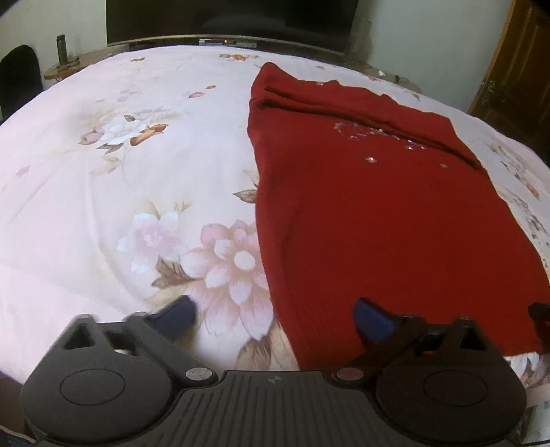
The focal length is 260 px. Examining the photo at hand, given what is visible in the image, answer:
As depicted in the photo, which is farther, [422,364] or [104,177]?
[104,177]

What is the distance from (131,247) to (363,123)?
0.35 metres

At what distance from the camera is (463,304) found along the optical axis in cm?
16.7

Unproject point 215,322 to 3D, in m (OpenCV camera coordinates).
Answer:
(-0.034, 0.056, 0.137)

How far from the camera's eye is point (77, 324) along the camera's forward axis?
0.07m

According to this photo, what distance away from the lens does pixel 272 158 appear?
0.772 ft

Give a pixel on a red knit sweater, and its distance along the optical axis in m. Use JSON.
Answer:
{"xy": [371, 213], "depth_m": 0.213}

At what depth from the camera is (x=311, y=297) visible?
0.501ft

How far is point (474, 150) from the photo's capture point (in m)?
0.46

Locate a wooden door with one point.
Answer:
(516, 68)

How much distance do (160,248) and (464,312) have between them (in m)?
0.24

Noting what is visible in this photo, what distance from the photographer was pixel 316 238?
18.4 centimetres

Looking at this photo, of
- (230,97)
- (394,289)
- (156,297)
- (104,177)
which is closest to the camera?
(156,297)

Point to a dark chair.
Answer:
(18,75)

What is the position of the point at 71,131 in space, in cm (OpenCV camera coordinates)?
(-26.8, -12.6, 24.5)

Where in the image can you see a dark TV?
[226, 16]

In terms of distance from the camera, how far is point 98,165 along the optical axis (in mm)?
208

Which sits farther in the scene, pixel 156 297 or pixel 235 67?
pixel 235 67

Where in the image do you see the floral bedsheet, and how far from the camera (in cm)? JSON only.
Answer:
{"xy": [119, 192], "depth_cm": 19.0}

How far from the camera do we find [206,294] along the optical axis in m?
0.15

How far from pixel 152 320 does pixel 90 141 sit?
25.6 cm

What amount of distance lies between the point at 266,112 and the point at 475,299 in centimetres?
32.1
